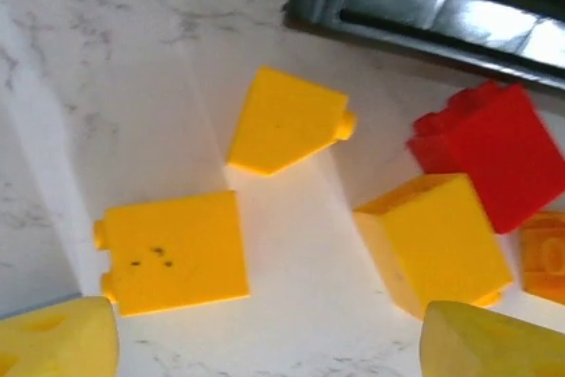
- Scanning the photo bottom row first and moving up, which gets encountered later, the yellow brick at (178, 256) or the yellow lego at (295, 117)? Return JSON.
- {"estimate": "the yellow lego"}
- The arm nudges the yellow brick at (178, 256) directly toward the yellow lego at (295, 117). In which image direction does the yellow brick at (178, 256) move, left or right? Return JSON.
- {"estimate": "right"}
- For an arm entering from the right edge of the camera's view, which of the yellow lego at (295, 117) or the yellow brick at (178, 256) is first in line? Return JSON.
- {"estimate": "the yellow lego"}
